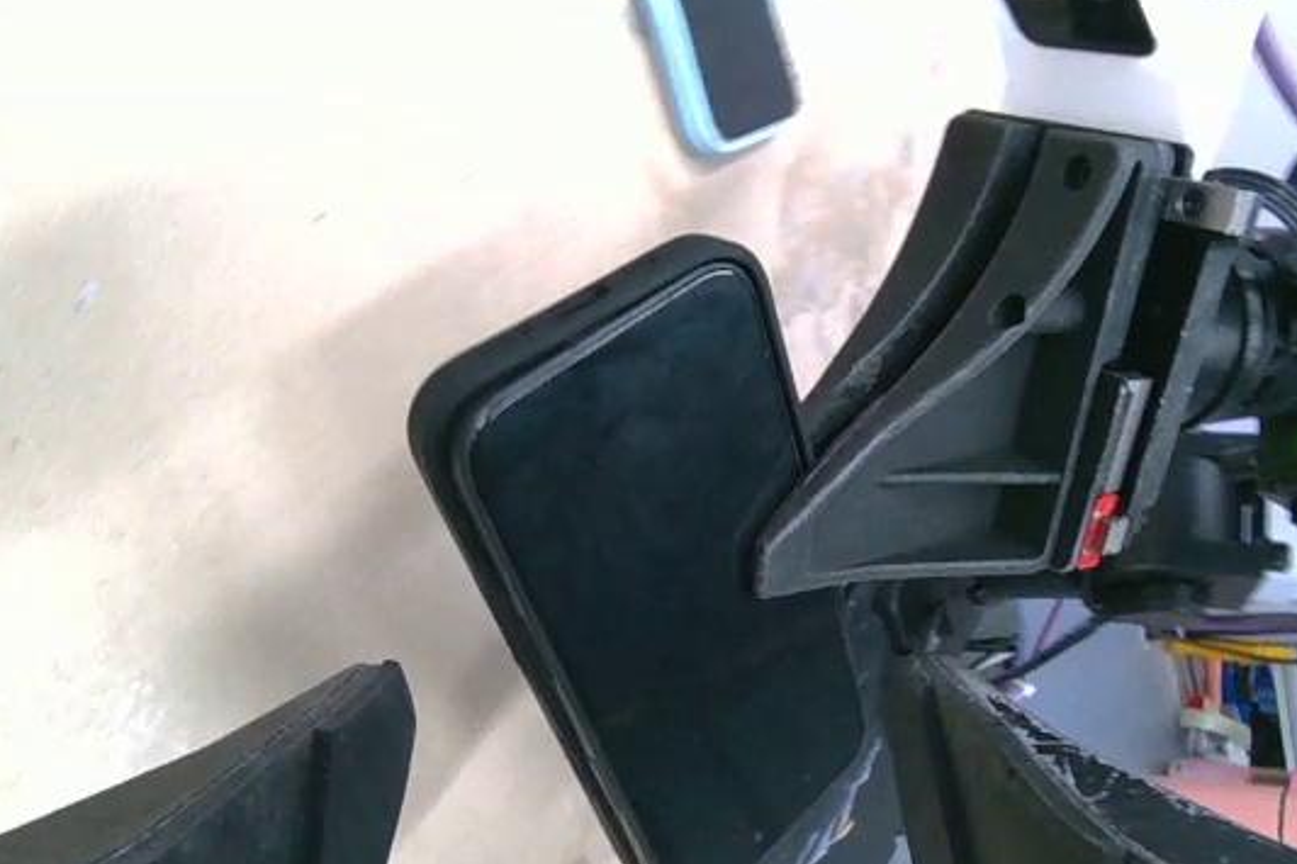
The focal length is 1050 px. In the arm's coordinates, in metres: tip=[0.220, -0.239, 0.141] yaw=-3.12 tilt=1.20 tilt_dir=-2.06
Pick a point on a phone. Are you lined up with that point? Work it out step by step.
Phone: pixel (611, 451)
Where the gripper would land, going straight down: (184, 657)
Error right in the image: about 0.025 m
Error up in the image: about 0.039 m
Image right, in the arm's axes = (cos(yaw), sin(yaw)) = (cos(-3.12), sin(-3.12)) = (-1.000, -0.022)
Image up, in the arm's axes = (-sin(yaw), cos(yaw)) = (0.022, -1.000)
Move = error right * image right + error up * image up = 0.025 * (-1.000, -0.022) + 0.039 * (0.022, -1.000) = (-0.024, -0.040) m
Goal = tip + move = (0.220, -0.239) + (-0.024, -0.040) = (0.196, -0.279) m
Length of the move = sqrt((-0.024)^2 + (-0.040)^2) = 0.047 m
Lined up (within 0.02 m)? 0.047 >= 0.02, so no
